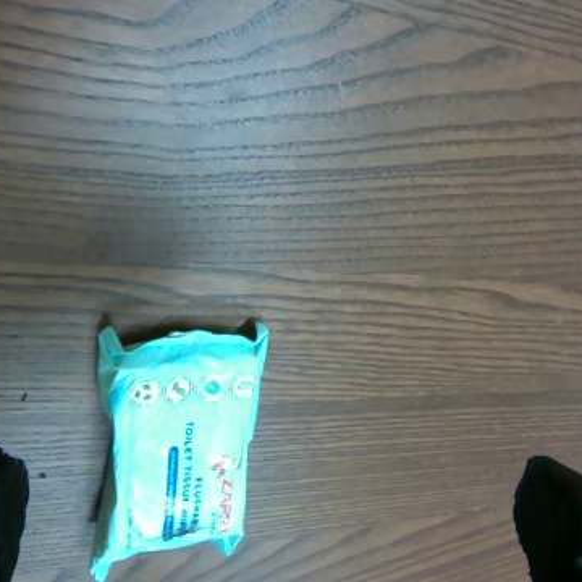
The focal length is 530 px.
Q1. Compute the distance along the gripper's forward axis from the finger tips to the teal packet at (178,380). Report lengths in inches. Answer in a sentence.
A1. The gripper's remaining advance to be level with the teal packet at (178,380) is 4.7in.

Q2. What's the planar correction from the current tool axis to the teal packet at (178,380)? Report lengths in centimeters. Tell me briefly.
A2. It's 3.8cm left and 6.4cm down.

